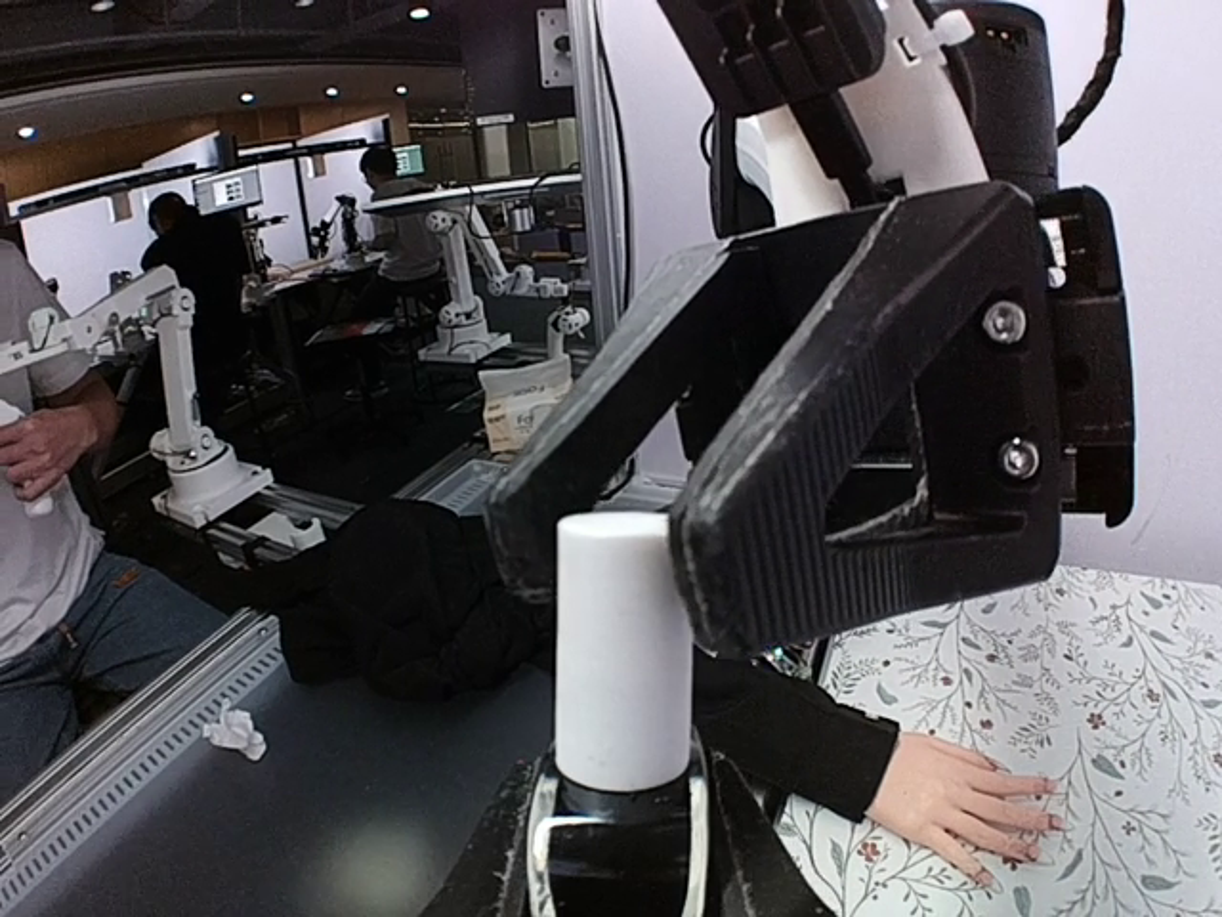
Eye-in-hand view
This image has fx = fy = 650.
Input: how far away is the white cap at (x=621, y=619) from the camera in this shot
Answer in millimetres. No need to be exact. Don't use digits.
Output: Sixty-five millimetres.
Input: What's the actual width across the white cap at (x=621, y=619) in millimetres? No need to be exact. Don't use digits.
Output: Fourteen millimetres.
